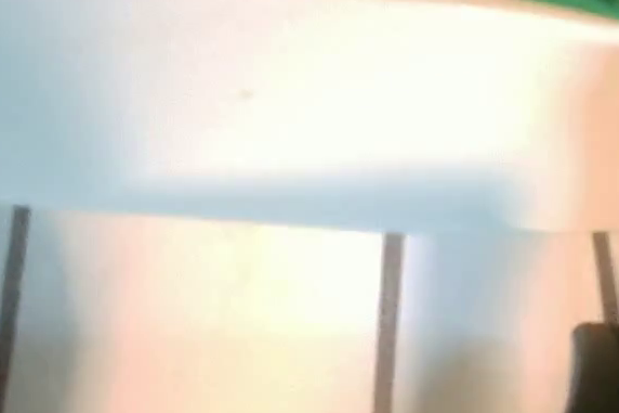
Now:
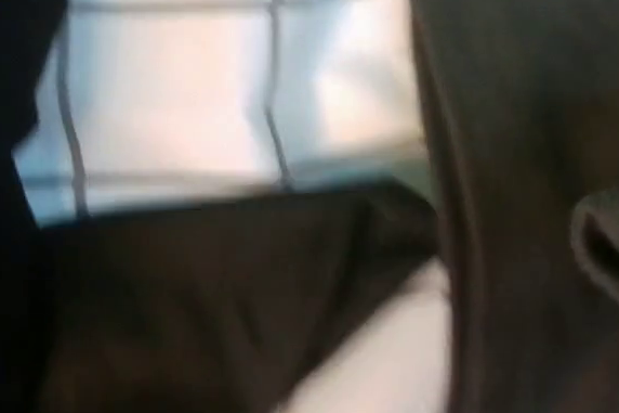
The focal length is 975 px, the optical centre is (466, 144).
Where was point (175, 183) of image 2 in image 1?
out of view
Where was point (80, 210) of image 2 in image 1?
out of view
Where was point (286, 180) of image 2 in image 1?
out of view
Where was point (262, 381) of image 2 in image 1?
out of view
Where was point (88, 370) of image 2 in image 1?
out of view
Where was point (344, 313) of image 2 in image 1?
out of view
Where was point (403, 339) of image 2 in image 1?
out of view
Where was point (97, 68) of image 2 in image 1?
out of view
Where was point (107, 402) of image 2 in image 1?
out of view
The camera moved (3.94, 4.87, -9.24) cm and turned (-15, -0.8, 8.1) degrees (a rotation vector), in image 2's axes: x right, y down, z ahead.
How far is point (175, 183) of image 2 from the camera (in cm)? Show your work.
Same point in image 1: out of view, so can't triangulate
Depth: about 20.7 cm
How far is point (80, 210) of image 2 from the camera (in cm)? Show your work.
Same point in image 1: out of view, so can't triangulate
Depth: about 20.7 cm
